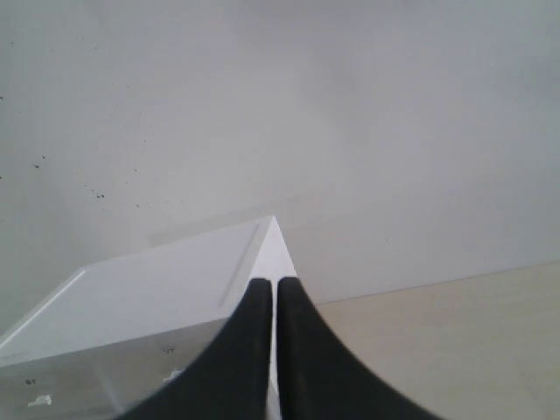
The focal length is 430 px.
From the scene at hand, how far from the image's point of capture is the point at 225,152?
734mm

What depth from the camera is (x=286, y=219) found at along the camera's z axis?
0.764m

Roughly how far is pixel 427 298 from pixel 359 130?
1.011 ft

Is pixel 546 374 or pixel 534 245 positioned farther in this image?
pixel 534 245

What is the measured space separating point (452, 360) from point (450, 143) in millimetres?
317

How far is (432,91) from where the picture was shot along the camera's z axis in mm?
653

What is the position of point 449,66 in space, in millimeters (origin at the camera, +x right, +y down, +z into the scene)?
(250, -184, 637)

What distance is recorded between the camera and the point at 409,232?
0.740m

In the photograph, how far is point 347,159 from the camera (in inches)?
27.97

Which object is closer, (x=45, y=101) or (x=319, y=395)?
(x=319, y=395)

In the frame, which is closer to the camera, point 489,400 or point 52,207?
point 489,400

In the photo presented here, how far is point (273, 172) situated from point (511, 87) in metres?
0.382

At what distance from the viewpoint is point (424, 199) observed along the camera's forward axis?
0.716 m

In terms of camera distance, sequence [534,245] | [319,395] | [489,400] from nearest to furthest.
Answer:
1. [319,395]
2. [489,400]
3. [534,245]

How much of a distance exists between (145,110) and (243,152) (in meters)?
0.178

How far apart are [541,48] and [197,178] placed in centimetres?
56.1

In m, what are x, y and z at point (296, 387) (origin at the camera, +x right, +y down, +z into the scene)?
(0.003, 0.031, 0.070)

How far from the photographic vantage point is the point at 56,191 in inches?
31.78

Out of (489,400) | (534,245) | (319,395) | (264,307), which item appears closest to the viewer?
(319,395)

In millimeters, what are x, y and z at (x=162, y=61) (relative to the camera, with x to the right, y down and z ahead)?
(-185, -209, 692)

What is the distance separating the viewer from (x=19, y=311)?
93.1cm

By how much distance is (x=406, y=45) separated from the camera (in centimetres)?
63.5

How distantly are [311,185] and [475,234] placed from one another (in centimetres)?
28.5
